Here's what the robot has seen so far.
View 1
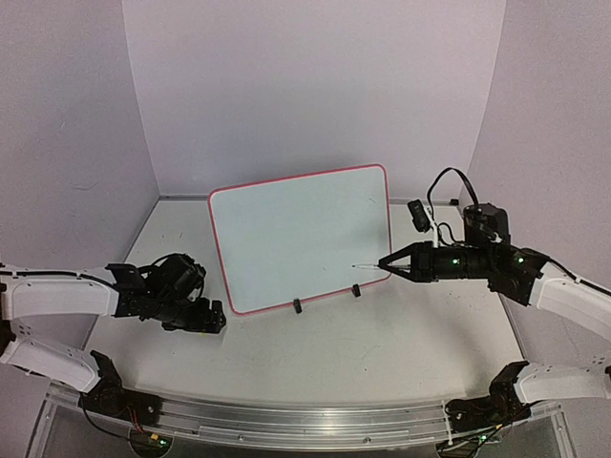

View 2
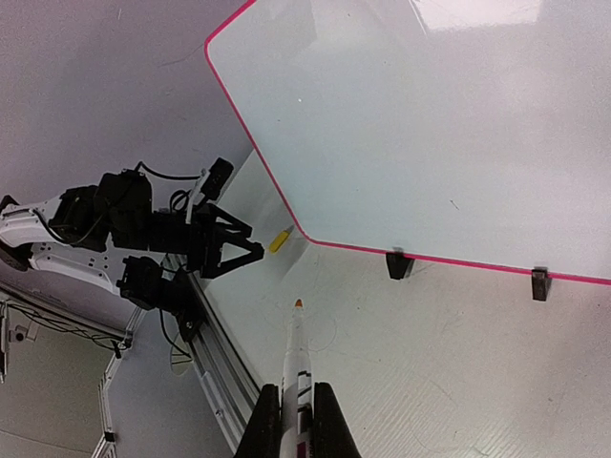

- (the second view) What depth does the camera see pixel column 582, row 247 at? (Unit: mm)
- 188mm
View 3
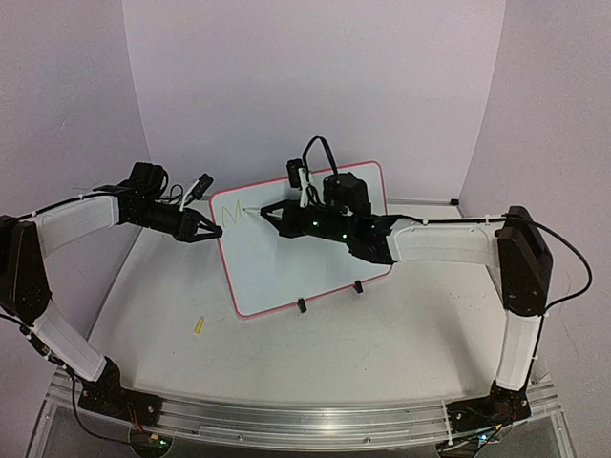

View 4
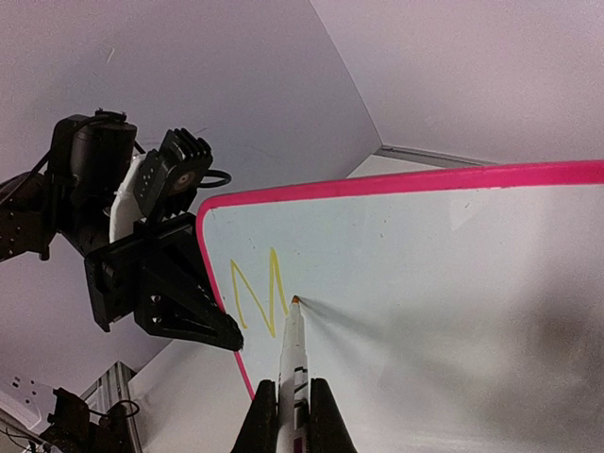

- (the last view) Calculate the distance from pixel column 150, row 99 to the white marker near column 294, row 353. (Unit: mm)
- 499mm
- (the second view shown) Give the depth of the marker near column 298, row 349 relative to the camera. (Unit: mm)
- 112mm
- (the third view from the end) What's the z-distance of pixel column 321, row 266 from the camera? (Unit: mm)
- 454mm
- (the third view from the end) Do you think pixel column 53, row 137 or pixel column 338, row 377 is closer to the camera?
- Pixel column 338, row 377
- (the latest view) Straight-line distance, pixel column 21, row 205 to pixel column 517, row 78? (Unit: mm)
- 589mm
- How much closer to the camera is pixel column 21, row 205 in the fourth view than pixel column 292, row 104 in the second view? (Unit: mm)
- 109mm
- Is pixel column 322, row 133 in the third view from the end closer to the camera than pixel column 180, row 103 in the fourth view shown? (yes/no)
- Yes
